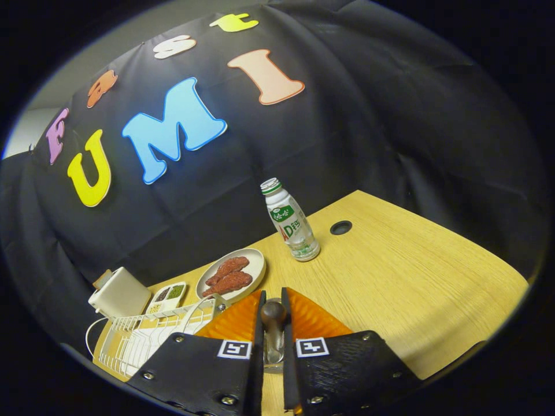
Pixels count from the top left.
Pixel x=193, y=236 and the table at x=407, y=277 are six hundred three millimetres apart.
The orange plate at x=240, y=320 lies at a distance from pixel x=270, y=263 of about three hundred forty millimetres.
From the camera's viewpoint, the closer of the orange plate at x=240, y=320 and the table at x=407, y=277 is the orange plate.
The direct distance between pixel x=404, y=225 and pixel x=419, y=129 works out to four hundred seventeen millimetres.
Pixel x=270, y=263 is more remote from the camera than pixel x=404, y=225 by one hundred thirteen millimetres.
Seen from the camera, pixel x=232, y=227 lies at a depth of five hundred eighty-nine millimetres.
Going straight from pixel x=341, y=83 to pixel x=232, y=227 covers six hundred ninety-six millimetres.
Measured from the camera, pixel x=193, y=236 is five hundred eighty-six millimetres away.
